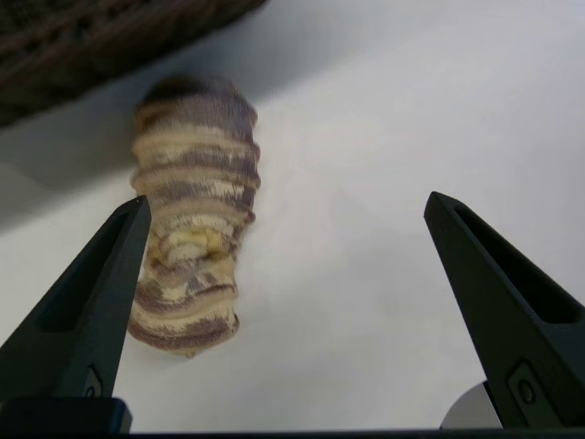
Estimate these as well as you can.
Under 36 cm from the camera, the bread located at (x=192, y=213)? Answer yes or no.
yes
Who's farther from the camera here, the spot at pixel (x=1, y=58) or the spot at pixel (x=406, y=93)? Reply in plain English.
The spot at pixel (x=406, y=93) lies farther out.
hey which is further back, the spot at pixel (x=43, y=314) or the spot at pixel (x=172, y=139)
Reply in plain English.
It's the spot at pixel (x=172, y=139).
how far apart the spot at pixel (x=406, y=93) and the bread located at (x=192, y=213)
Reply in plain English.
About 16.9 cm apart.
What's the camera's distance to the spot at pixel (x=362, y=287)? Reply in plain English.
25.1 cm or so.
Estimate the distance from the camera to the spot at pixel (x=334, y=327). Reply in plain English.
The depth is 24.5 cm.
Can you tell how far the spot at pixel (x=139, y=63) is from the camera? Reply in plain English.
22.5 cm or so.
